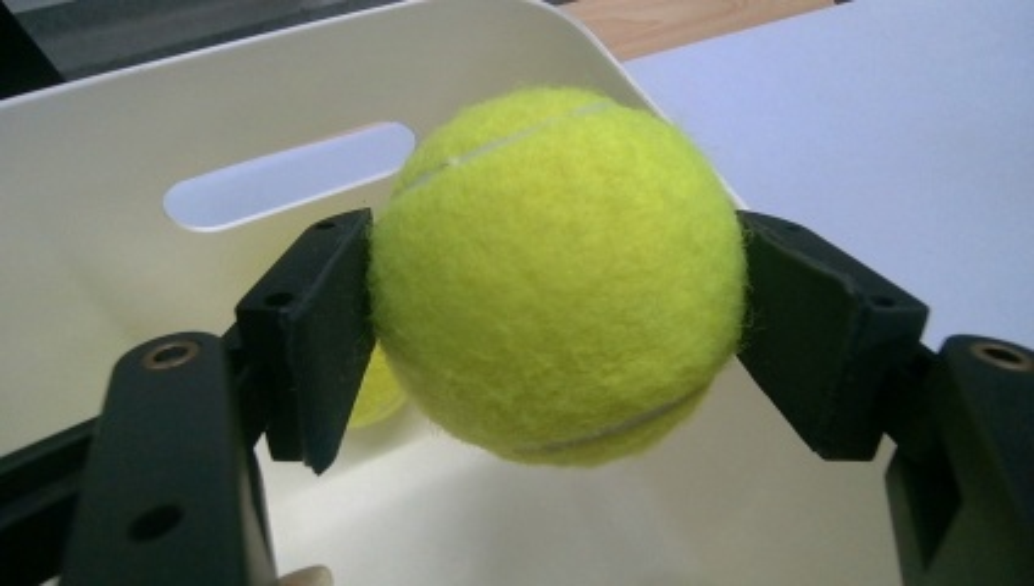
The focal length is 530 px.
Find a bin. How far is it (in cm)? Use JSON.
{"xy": [247, 111], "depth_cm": 15.1}
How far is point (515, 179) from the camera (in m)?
0.084
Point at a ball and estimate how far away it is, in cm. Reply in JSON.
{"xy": [554, 274], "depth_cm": 8.3}
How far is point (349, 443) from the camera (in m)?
0.234
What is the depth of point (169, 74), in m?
0.136
